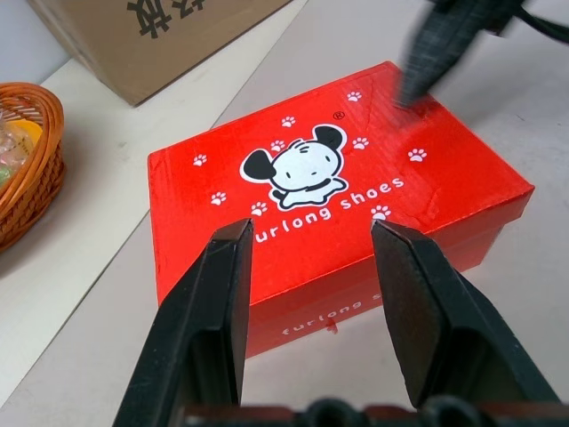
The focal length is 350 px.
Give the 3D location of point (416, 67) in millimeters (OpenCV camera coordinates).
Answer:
(80, -88, 206)

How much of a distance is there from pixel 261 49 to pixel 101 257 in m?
0.342

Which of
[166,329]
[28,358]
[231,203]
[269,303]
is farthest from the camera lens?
[28,358]

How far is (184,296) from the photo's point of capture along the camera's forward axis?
67 millimetres

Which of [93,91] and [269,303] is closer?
[269,303]

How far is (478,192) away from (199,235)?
6.11 inches

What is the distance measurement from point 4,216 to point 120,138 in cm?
16.0

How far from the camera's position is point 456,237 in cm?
18.9

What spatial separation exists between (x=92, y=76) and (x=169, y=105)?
18.7 centimetres

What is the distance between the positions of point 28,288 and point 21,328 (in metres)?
0.040

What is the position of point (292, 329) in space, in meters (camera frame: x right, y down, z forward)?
(0.006, 0.071, 0.214)

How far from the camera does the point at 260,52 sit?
18.81 inches

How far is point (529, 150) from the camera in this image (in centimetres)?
27.8

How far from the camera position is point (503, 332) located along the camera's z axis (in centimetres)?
6.2

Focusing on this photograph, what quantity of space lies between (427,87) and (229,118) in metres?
0.244

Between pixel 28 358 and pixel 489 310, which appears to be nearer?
pixel 489 310

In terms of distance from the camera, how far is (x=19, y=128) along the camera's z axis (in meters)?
0.407

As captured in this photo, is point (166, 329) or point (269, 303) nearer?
point (166, 329)

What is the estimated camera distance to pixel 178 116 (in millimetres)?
430

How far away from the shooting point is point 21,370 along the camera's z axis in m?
0.273

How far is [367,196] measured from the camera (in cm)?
19.4

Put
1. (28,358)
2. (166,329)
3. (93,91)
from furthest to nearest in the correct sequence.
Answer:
1. (93,91)
2. (28,358)
3. (166,329)

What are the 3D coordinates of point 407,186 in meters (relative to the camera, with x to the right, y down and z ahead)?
(0.069, -0.016, 0.193)
